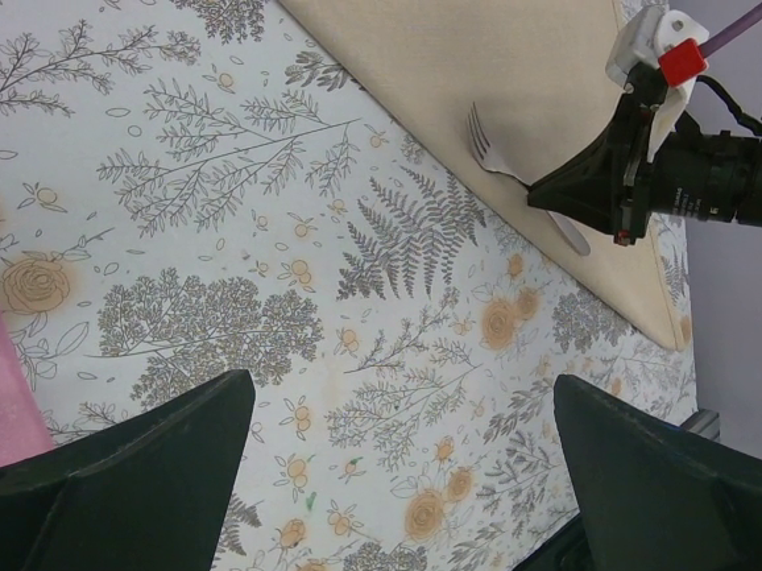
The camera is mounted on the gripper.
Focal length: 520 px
How far away from the viewer does the silver fork at (485, 152) sit in inches? Reply in plain English.
Answer:
The silver fork at (485, 152) appears at a camera distance of 16.8 in.
How far are the gripper fingertips from the tan napkin at (524, 58) in inches? Reply in plain English.
Answer:
The distance from the fingertips to the tan napkin at (524, 58) is 16.0 in.
How far sideways must you move the gripper to be aligned with the silver fork at (485, 152) in inches? Reply in plain English.
Answer:
The left-right offset of the silver fork at (485, 152) with respect to the end effector is 2.6 in right.
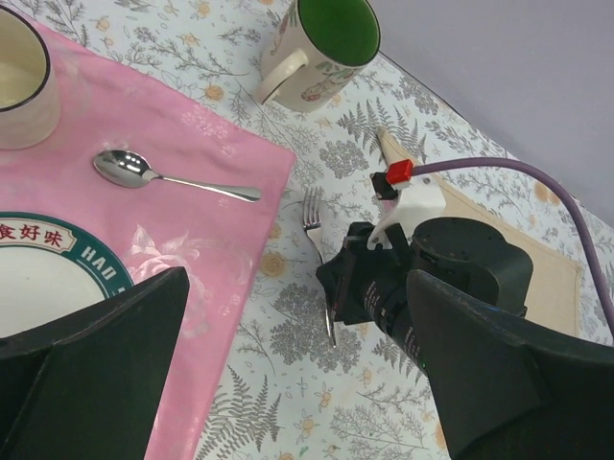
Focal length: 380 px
How far away from the viewer does the silver fork at (312, 224) sit in inches? Reply in plain English.
Answer:
The silver fork at (312, 224) appears at a camera distance of 18.1 in.
How far sideways must you move the gripper to be aligned with the silver fork at (312, 224) in inches? Reply in plain English.
Answer:
The left-right offset of the silver fork at (312, 224) with respect to the end effector is 0.6 in right.
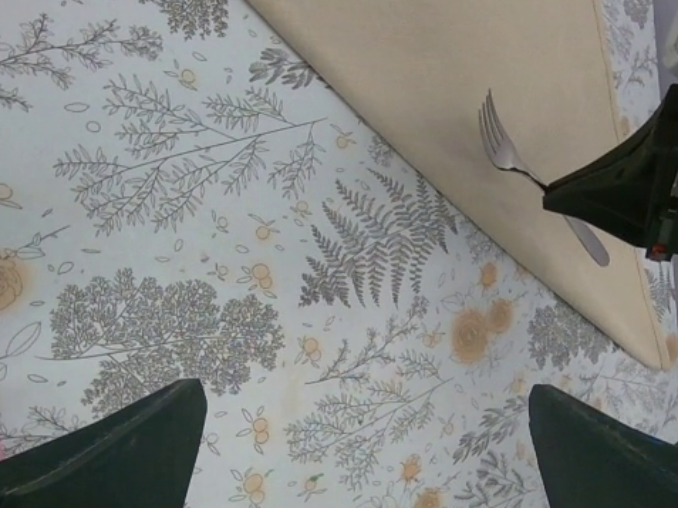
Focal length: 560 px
How far away from the viewer does the tan napkin at (414, 51) sit in inches? Reply in plain English.
Answer:
The tan napkin at (414, 51) appears at a camera distance of 16.2 in.
How far sideways must you move the gripper to be aligned with the silver fork at (502, 154) in inches? Reply in plain English.
Answer:
The left-right offset of the silver fork at (502, 154) with respect to the end effector is 4.2 in right.
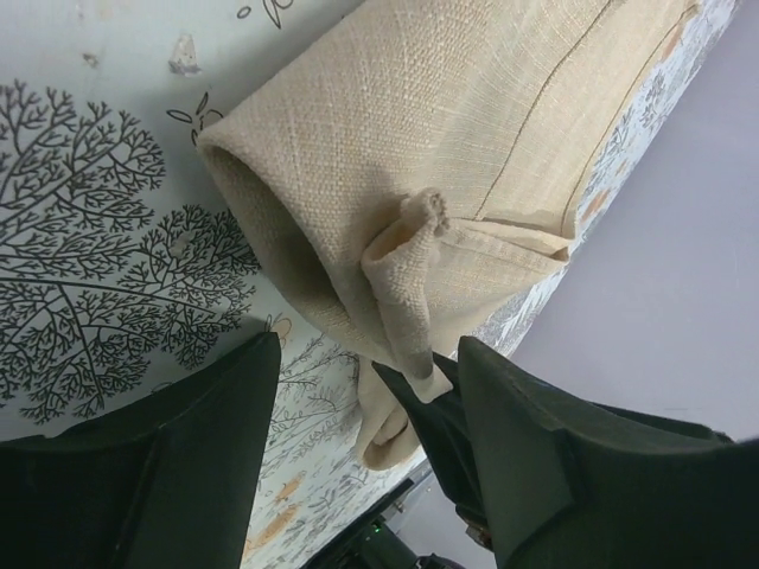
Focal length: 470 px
How far away from the viewer does the tan napkin at (486, 101) sit in inches? Reply in plain English.
Answer:
The tan napkin at (486, 101) appears at a camera distance of 6.4 in.
How far sideways must you move the gripper to be aligned with the tan napkin at (486, 101) in inches? Reply in plain English.
Answer:
The left-right offset of the tan napkin at (486, 101) with respect to the end effector is 1.7 in right.
